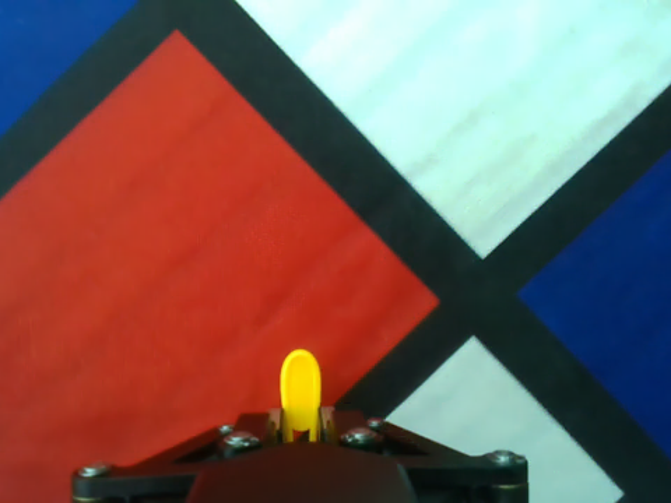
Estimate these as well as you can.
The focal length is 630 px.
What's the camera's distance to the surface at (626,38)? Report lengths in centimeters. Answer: Around 28.3 cm.
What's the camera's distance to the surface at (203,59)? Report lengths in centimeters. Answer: Around 27.5 cm.
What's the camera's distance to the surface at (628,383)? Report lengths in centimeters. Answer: Around 28.4 cm.
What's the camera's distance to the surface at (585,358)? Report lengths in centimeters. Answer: Around 28.3 cm.
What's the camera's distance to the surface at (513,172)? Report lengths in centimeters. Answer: Around 28.1 cm.
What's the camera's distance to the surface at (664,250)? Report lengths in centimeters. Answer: Around 28.4 cm.
